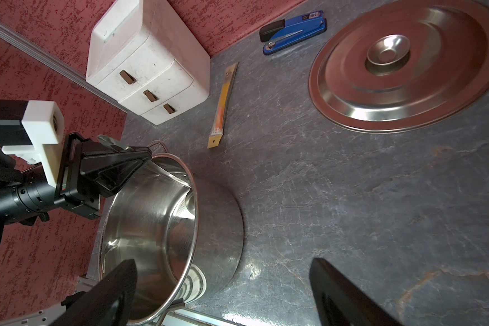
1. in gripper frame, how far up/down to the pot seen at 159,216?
The TCP, moving up or down in the tool frame to center on the pot seen at 159,216, needs to go 24.7 centimeters down.
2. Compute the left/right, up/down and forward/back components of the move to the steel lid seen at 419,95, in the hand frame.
The move is 31.3 centimeters to the right, 4.7 centimeters up and 25.0 centimeters forward.
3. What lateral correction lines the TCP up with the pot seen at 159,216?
Something like 16.5 centimeters to the left.
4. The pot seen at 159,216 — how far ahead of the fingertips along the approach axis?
Close to 32.1 centimeters.
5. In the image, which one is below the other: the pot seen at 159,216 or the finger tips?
In the image, the finger tips are below the pot seen at 159,216.
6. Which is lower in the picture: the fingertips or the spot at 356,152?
The fingertips are lower in the picture.
